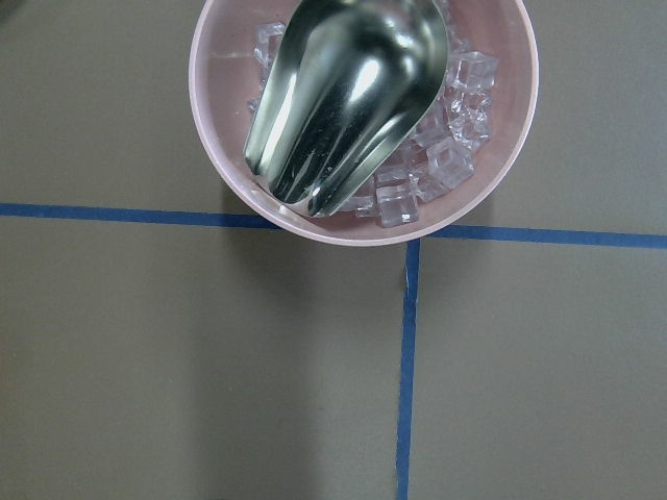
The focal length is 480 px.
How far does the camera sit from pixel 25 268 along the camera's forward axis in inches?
14.80

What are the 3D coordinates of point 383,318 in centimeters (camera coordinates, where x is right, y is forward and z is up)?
(3.7, 36.6, -5.3)

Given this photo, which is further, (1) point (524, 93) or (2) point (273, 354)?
(2) point (273, 354)

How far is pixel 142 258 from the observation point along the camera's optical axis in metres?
0.374

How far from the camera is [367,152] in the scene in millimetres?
296

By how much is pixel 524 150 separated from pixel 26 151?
388mm

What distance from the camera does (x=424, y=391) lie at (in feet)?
1.192

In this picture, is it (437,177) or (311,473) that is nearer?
(437,177)

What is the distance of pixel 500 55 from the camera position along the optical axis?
0.306 meters

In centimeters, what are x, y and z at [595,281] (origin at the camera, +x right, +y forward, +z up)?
(19.6, 36.3, -2.5)

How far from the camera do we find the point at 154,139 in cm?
37.7

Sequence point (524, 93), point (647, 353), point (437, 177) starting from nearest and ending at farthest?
point (524, 93) < point (437, 177) < point (647, 353)

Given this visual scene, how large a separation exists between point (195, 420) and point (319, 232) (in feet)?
0.622

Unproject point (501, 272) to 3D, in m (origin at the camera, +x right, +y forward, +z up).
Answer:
(0.126, 0.365, -0.018)

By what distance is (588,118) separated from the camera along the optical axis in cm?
36.7

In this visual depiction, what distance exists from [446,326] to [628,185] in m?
0.175

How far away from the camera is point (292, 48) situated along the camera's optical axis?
292 mm

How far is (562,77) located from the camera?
0.368 metres

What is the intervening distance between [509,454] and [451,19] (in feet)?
1.033

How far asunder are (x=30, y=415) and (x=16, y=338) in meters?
0.061

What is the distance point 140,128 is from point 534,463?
15.53 inches

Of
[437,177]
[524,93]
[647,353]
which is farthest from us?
[647,353]
